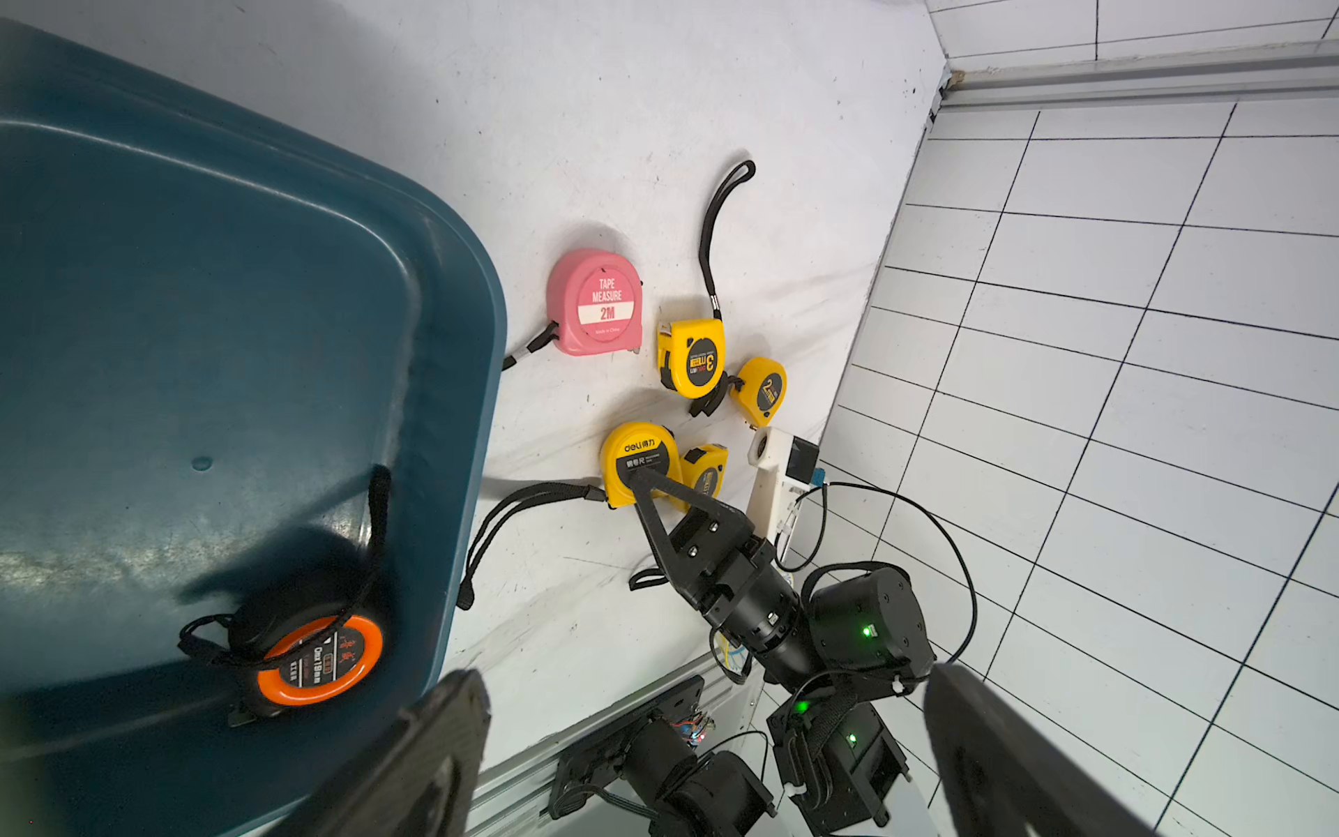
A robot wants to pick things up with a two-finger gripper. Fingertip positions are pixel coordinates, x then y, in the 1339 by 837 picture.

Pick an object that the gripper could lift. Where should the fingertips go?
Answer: [[681, 401], [681, 297]]

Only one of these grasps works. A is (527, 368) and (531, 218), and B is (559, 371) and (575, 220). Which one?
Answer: B

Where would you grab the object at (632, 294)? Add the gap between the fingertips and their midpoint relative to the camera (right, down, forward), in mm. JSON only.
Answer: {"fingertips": [[580, 365], [587, 227]], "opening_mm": 80, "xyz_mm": [-63, -69, 291]}

